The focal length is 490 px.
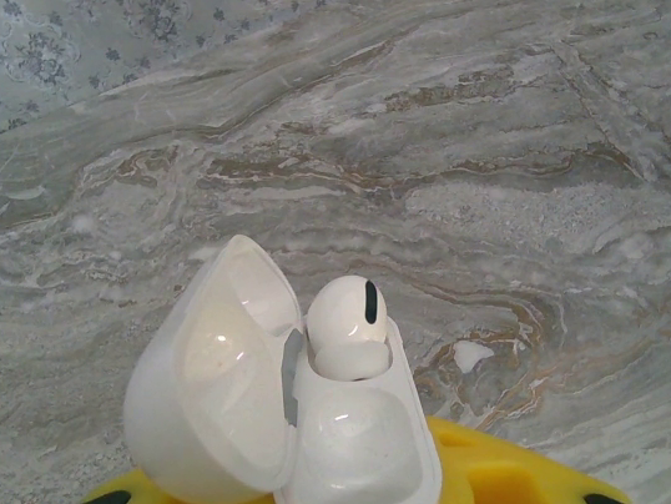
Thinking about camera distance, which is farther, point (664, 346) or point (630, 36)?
point (630, 36)

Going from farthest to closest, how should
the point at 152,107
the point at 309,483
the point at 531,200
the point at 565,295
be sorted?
the point at 152,107
the point at 531,200
the point at 565,295
the point at 309,483

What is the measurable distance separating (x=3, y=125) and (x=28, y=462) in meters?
0.341

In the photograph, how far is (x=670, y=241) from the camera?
30.3 cm

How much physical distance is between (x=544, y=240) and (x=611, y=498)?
0.273 meters

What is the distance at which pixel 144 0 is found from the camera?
0.463 metres

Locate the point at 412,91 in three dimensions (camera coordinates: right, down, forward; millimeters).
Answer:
(66, -138, 422)

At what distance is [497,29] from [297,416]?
497 millimetres

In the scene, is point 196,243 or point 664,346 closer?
point 664,346

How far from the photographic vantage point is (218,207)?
35.7cm

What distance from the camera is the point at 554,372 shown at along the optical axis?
259 mm

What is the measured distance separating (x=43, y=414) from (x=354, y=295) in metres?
0.263

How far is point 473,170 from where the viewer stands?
357 millimetres

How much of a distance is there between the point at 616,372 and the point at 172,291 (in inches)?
10.39

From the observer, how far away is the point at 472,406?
25.2 cm

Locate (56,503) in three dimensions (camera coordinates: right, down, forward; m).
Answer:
(-0.139, 0.125, 0.241)

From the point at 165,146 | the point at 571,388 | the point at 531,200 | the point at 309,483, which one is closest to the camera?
the point at 309,483

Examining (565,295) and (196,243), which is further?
(196,243)

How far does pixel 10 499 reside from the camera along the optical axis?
24.4 centimetres

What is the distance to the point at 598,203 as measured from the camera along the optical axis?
0.327 m

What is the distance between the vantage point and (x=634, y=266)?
294 mm

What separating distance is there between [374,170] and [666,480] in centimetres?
25.4

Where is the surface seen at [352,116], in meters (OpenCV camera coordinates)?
(0.014, -0.113, 0.409)
